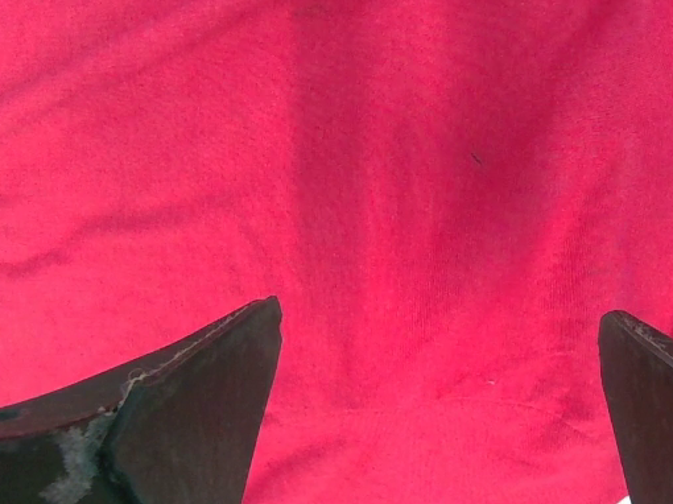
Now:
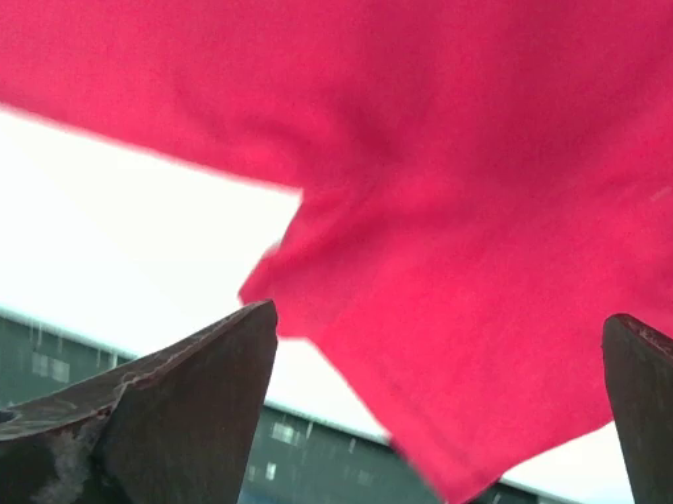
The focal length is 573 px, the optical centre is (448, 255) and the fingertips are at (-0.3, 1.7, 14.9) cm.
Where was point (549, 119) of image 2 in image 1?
[372, 352]
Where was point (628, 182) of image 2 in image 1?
[458, 382]
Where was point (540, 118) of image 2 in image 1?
[365, 353]
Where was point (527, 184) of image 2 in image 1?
[377, 405]
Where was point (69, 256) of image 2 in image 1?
out of view
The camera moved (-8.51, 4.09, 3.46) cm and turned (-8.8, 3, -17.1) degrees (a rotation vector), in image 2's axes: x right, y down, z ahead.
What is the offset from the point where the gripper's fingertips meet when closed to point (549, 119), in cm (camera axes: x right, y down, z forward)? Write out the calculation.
Same point in image 1: (372, 352)
Lens distortion: small
Without the rotation = (372, 352) rotated by (8.8, -3, 17.1) degrees = (330, 234)
Shift in x = 330 - 549 = -219 px
Pixels from centre = 330 - 448 = -118 px
Depth = (focal length * move right - pixels from centre * move ahead) / shift = (573 * (-8.51) - (-118) * 3.46) / (-219) = (-4876.23 - (-408.28)) / (-219) = -4467.95 / (-219) = 20.4 cm
Right of the camera = (x - centre x) * depth / focal length = (549 - 448) * 20.4 / 573 = 3.6 cm
Down from the camera = (y - centre y) * depth / focal length = (119 - 255) * 20.4 / 573 = -4.8 cm
Offset = (right, down, depth) - fingertips = (3.6, -4.8, 20.4) - (-0.3, 1.7, 14.9) = (3.9, -6.5, 5.5) cm
Is that point where the fingertips would close? no
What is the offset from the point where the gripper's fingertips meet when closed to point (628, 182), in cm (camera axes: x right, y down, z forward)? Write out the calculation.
Same point in image 1: (458, 382)
Lens distortion: small
Without the rotation = (458, 382) rotated by (8.8, -3, 17.1) degrees = (404, 286)
Shift in x = 404 - 628 = -224 px
Pixels from centre = 404 - 448 = -44 px
Depth = (focal length * move right - pixels from centre * move ahead) / shift = (573 * (-8.51) - (-44) * 3.46) / (-224) = (-4876.23 - (-152.24)) / (-224) = -4723.99 / (-224) = 21.1 cm
Right of the camera = (x - centre x) * depth / focal length = (628 - 448) * 21.1 / 573 = 6.6 cm
Down from the camera = (y - centre y) * depth / focal length = (182 - 255) * 21.1 / 573 = -2.7 cm
Offset = (right, down, depth) - fingertips = (6.6, -2.7, 21.1) - (-0.3, 1.7, 14.9) = (6.9, -4.4, 6.2) cm
Is that point where the fingertips would close? no
